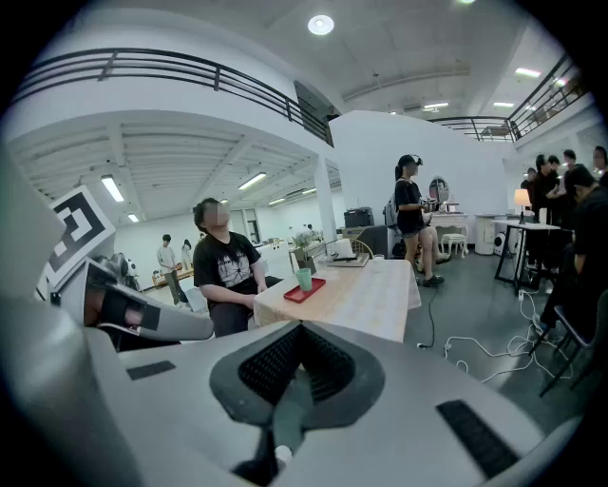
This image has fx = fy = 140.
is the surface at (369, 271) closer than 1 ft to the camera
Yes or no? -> No.
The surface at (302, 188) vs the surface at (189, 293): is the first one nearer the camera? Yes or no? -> No.
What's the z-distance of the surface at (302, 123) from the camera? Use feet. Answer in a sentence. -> In this image, the depth of the surface at (302, 123) is roughly 8.8 ft.
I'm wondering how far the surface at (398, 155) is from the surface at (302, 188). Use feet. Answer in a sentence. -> The Euclidean distance from the surface at (302, 188) to the surface at (398, 155) measures 10.7 ft.
